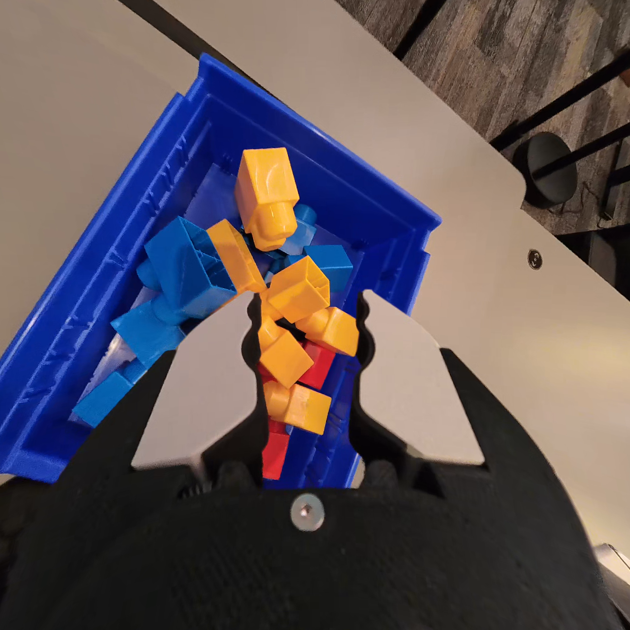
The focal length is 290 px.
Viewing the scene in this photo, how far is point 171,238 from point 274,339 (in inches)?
4.13

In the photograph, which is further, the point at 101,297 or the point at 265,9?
the point at 265,9

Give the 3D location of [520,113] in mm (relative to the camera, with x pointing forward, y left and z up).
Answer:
(1521, -1083, 1060)

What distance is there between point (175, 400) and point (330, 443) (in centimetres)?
18.7

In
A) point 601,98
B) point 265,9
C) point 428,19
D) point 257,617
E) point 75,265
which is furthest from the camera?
point 601,98

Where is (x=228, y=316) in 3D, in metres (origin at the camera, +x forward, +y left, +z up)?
(0.109, 0.033, -0.001)

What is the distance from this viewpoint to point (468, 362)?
0.384 m

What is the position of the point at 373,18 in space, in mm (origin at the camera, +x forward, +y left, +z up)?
(1241, -254, 1289)

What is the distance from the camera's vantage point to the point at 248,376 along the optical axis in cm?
8.3

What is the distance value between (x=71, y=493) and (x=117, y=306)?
20.2cm

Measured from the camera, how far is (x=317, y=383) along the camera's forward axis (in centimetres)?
27.2

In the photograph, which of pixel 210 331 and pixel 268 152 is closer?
pixel 210 331

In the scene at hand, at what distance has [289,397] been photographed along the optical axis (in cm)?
23.8

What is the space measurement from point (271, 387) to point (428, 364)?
0.556ft

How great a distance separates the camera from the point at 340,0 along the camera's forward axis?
1.188 meters

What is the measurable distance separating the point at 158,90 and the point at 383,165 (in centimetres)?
24.7

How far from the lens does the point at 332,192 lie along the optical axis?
259mm

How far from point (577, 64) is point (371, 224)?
2516 millimetres

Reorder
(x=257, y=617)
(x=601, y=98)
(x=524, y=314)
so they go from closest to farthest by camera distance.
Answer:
(x=257, y=617), (x=524, y=314), (x=601, y=98)

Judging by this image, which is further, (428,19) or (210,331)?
(428,19)

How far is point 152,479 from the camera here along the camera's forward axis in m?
0.059

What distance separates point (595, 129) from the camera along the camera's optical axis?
174.3cm

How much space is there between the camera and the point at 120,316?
218 millimetres
